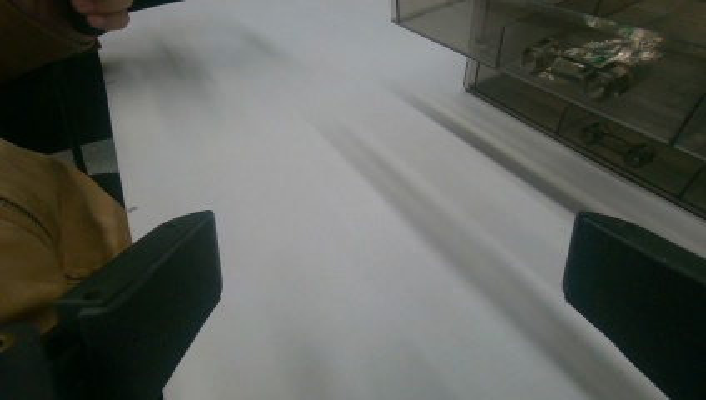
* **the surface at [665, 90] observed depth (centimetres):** 10.8
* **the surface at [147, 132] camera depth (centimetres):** 27.1
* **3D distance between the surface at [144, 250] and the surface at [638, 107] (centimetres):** 14.4
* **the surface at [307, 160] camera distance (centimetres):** 23.3
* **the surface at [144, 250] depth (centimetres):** 6.8
